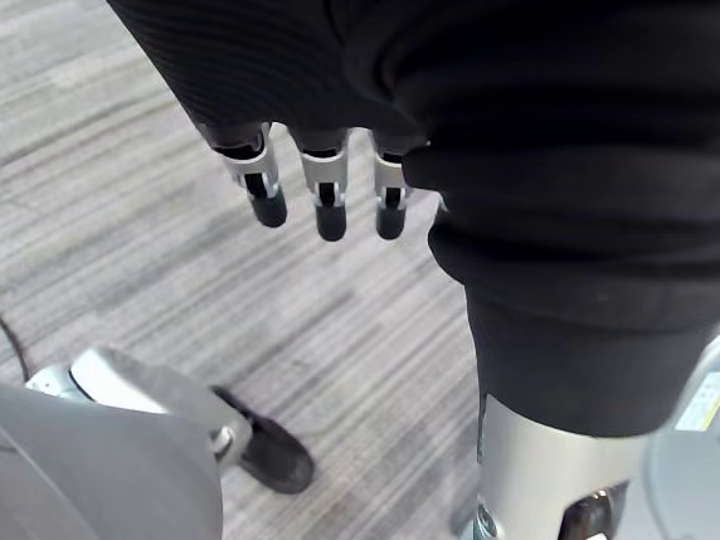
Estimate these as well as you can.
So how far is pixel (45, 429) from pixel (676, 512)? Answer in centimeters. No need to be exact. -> The distance is about 46 cm.
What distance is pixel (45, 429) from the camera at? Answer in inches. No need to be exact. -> I'd estimate 5 in.
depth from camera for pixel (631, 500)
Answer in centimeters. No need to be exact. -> 36 cm from the camera.
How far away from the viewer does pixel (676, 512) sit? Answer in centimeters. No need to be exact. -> Pixel (676, 512) sits about 32 cm away.
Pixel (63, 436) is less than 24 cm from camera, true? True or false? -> True.
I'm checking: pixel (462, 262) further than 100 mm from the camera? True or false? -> False.
